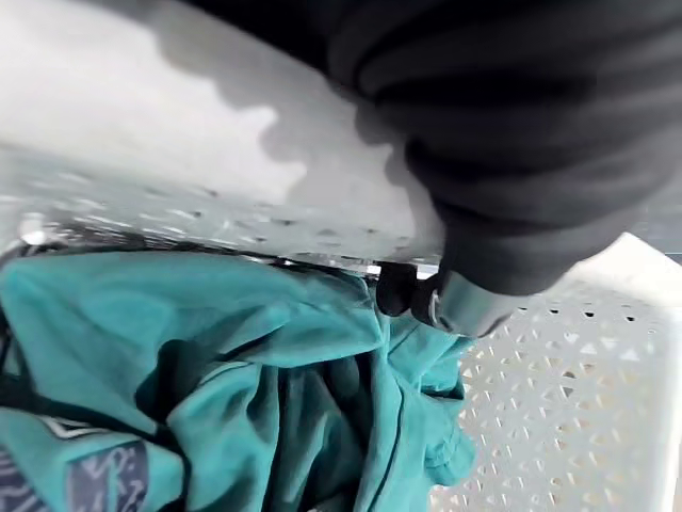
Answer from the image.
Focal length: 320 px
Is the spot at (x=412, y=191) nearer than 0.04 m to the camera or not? No
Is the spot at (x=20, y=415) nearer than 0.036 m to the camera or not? No
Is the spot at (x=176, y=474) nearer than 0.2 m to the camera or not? Yes
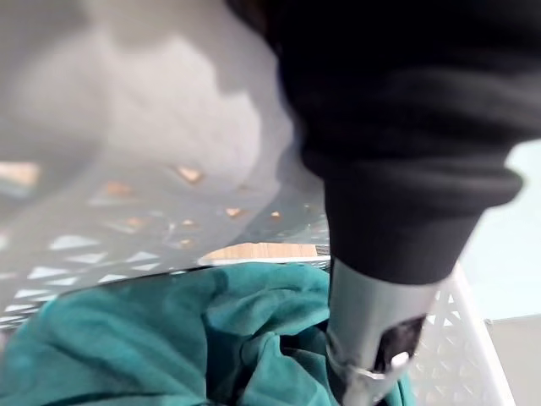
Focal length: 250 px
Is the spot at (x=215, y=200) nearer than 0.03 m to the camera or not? No
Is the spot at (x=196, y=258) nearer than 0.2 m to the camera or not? Yes
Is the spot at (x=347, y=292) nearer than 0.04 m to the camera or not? No
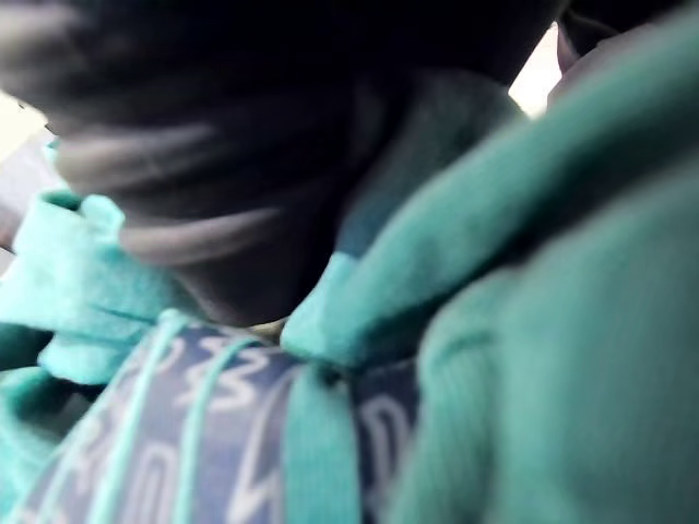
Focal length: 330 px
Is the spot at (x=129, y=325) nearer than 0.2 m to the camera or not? Yes
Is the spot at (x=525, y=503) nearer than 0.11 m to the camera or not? Yes
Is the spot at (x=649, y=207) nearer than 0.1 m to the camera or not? Yes
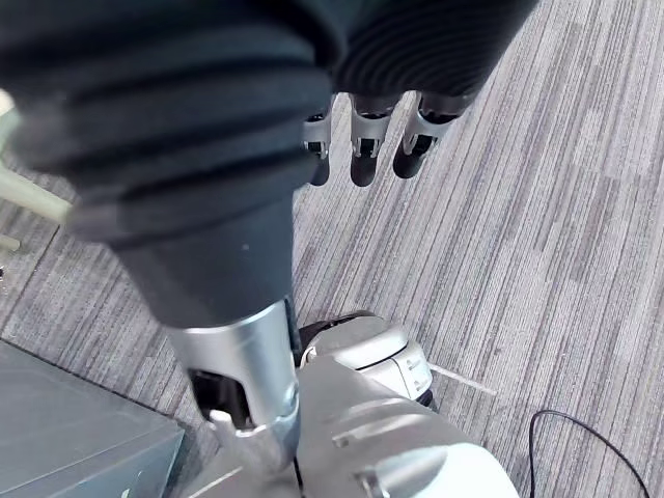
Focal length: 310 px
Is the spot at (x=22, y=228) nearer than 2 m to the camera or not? Yes
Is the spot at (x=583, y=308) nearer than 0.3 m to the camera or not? No
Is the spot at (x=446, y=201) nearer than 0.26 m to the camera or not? No
